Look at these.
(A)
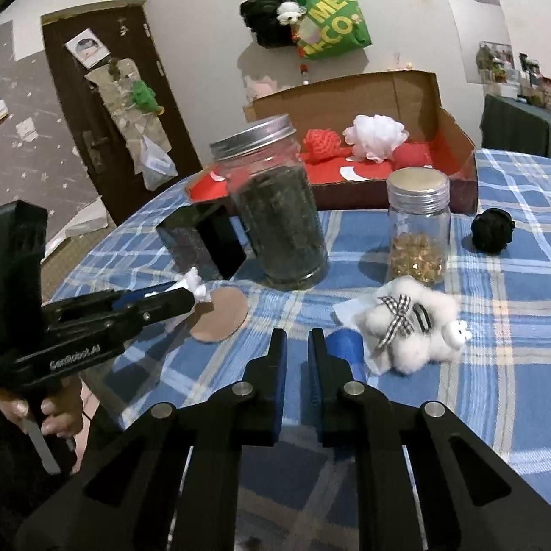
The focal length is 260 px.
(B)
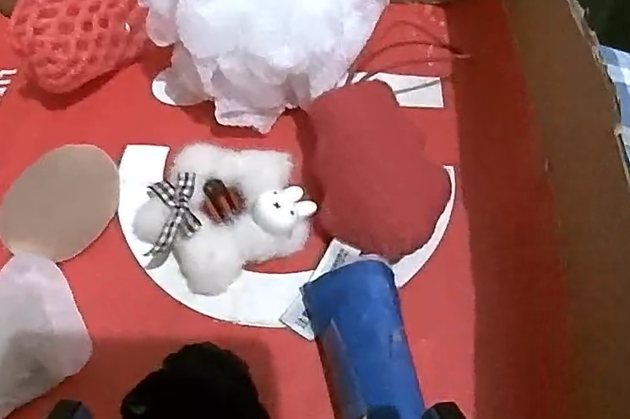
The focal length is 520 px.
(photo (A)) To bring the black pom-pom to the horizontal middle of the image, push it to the left.
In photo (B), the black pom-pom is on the left.
